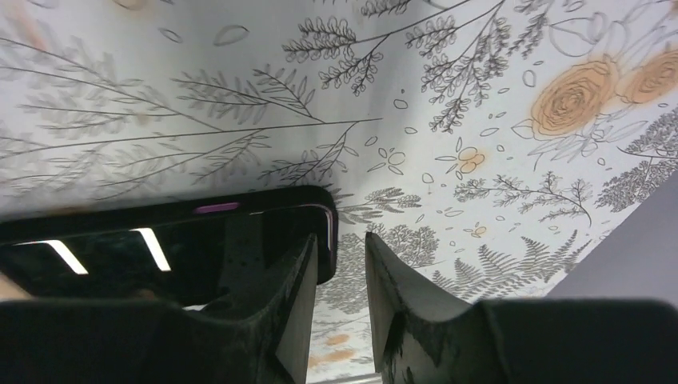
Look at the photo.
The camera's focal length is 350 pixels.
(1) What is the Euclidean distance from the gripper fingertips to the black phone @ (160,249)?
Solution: Roughly 8.5 centimetres.
